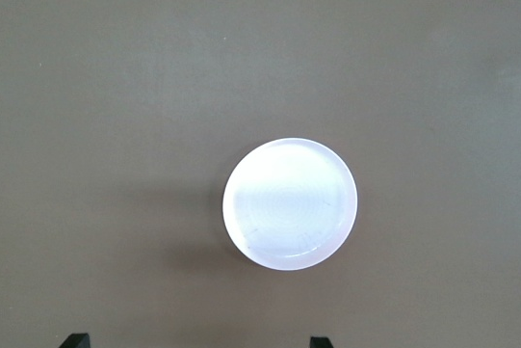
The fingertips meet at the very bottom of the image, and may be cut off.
please estimate depth for the white plate seen at (290,203)
[inches]

20.5 in.

How far do the fingertips need to slide left or right to match up with the white plate seen at (290,203)? [inches]

Right 4.0 in.

